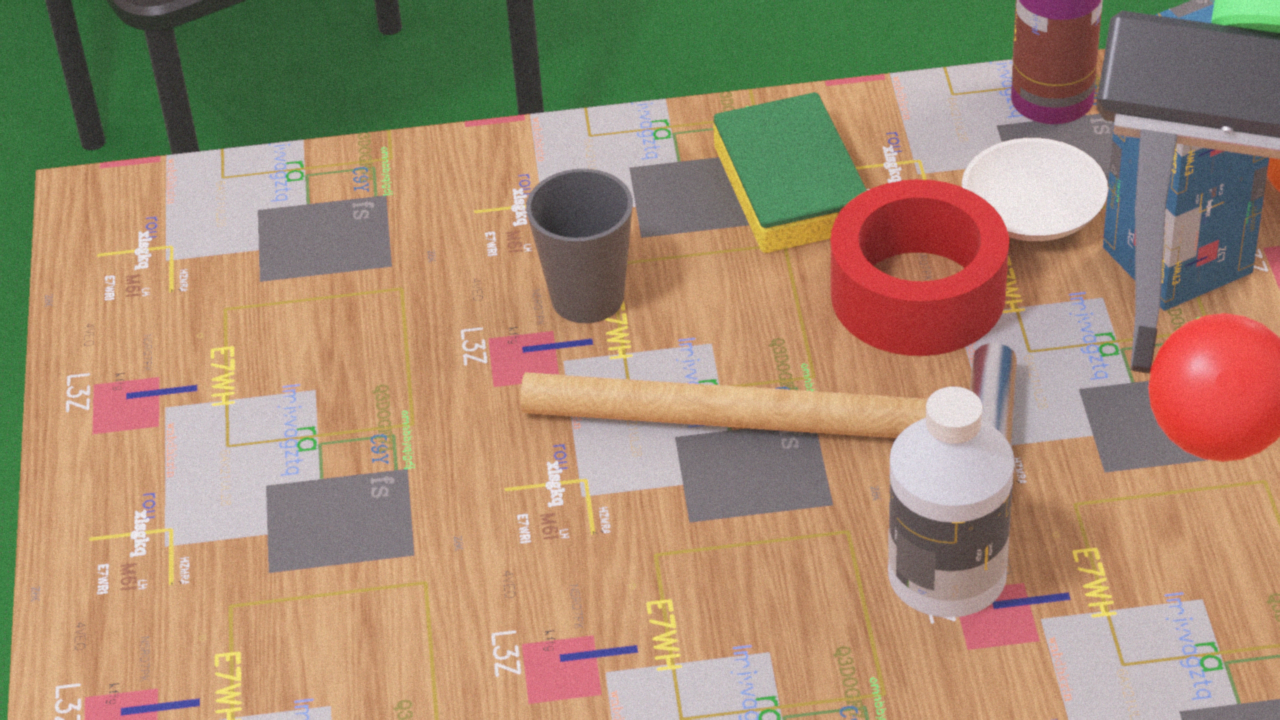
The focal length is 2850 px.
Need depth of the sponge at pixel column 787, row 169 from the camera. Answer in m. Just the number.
1.85
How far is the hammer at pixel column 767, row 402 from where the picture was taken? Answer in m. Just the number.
1.71
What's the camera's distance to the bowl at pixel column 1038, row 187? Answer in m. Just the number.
1.86
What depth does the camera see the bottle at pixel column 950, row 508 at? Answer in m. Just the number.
1.55
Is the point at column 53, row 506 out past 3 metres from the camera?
No.
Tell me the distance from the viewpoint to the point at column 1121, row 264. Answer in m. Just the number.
1.81
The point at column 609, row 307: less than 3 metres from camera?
Yes.
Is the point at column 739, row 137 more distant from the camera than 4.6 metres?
No.
